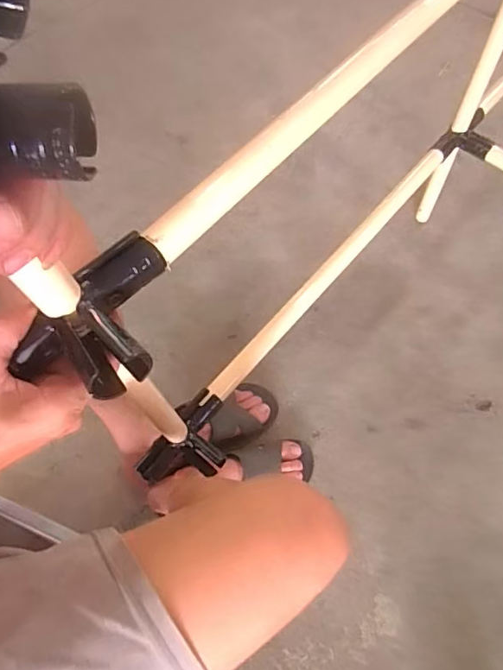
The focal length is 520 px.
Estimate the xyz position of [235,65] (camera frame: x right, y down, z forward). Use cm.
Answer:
(-3.8, -67.0, 128.3)

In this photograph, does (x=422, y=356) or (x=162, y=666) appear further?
(x=422, y=356)

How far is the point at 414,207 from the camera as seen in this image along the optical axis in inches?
40.67

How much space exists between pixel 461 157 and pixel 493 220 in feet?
0.520

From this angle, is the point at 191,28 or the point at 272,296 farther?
the point at 191,28

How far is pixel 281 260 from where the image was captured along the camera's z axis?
100.4 cm

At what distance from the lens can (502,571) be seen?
75.9cm

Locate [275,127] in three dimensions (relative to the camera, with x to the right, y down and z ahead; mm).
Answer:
(18, -155, 385)

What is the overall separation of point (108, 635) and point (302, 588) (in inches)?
4.84

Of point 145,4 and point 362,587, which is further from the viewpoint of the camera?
point 145,4

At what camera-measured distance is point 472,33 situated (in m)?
1.246

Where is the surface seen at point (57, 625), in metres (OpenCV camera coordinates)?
(-0.116, 0.174, 0.322)

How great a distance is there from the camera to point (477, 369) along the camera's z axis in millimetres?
908

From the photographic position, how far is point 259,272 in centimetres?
99.5

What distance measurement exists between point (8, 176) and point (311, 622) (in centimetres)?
74.1

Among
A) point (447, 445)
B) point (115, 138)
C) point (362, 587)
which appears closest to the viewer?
point (362, 587)

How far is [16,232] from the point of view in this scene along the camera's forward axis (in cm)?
20.4

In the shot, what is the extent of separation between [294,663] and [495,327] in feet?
2.109

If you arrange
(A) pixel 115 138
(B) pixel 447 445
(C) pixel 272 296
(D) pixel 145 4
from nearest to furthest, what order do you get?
(B) pixel 447 445 → (C) pixel 272 296 → (A) pixel 115 138 → (D) pixel 145 4

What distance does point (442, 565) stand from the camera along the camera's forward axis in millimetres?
765

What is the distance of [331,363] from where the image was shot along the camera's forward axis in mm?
916

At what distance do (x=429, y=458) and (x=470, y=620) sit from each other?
22.7 centimetres

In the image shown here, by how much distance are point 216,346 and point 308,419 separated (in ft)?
0.675
